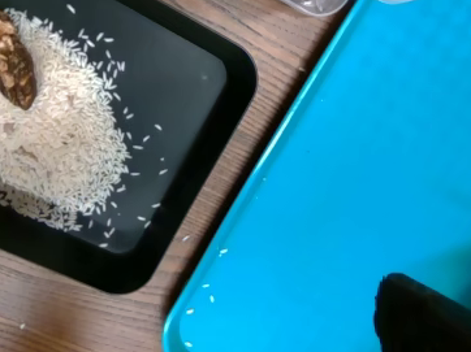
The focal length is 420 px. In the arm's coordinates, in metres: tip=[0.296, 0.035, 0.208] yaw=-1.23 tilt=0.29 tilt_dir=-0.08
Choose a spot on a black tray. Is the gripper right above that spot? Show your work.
Black tray: pixel (188, 183)
Spot straight below the gripper: (139, 131)
Error right in the image ≈ 0.035 m
Error up in the image ≈ -0.039 m
Image right, in the arm's axes = (cos(yaw), sin(yaw)) = (cos(-1.23), sin(-1.23)) = (0.334, -0.942)
Image up, in the arm's axes = (-sin(yaw), cos(yaw)) = (0.942, 0.334)
Move = error right × image right + error up × image up = 0.035 × (0.334, -0.942) + (-0.039) × (0.942, 0.334) = (-0.025, -0.046) m
New position = tip + move = (0.296, 0.035) + (-0.025, -0.046) = (0.271, -0.011) m
Distance to move = √((-0.025)² + (-0.046)²) = 0.052 m
Lined up (within 0.02 m)? 0.052 ≥ 0.02, so no
